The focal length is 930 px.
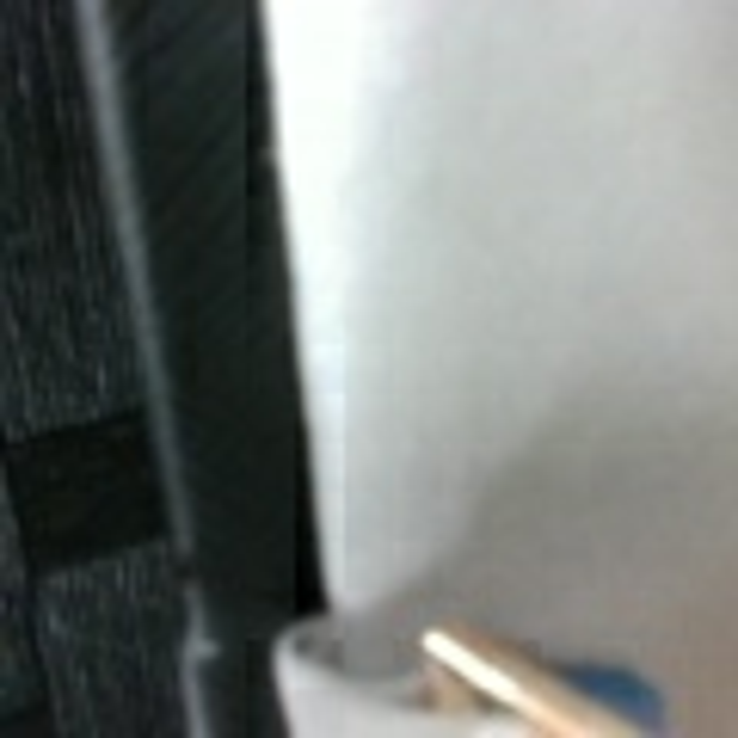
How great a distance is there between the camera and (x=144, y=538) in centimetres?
17.8

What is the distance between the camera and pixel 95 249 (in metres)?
0.147

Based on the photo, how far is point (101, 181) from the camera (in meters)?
0.143

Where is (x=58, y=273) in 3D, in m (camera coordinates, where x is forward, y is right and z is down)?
(0.146, -0.053, -0.019)

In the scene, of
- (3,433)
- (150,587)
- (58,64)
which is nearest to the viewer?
(58,64)

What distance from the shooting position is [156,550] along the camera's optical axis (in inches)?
7.12

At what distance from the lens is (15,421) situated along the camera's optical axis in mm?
155

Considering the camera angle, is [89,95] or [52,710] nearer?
[89,95]

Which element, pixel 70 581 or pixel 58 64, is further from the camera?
pixel 70 581

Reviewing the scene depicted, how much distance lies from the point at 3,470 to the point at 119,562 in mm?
31

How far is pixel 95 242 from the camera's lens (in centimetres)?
14.7

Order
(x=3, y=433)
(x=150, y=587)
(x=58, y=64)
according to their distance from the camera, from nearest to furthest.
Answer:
1. (x=58, y=64)
2. (x=3, y=433)
3. (x=150, y=587)

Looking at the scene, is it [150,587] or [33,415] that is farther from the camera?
[150,587]

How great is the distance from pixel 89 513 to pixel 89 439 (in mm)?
15

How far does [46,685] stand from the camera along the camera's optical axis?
184 millimetres

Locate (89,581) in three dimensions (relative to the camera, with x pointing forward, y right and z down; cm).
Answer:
(17.7, -5.8, 3.4)

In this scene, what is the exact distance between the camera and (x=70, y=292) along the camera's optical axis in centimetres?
14.9

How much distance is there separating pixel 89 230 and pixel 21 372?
2.6 centimetres

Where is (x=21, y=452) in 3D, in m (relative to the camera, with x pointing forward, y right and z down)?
(0.158, -0.063, 0.009)

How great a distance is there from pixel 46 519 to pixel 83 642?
0.102 feet

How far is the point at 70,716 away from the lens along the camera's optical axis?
0.191 meters

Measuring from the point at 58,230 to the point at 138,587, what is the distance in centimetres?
7.4
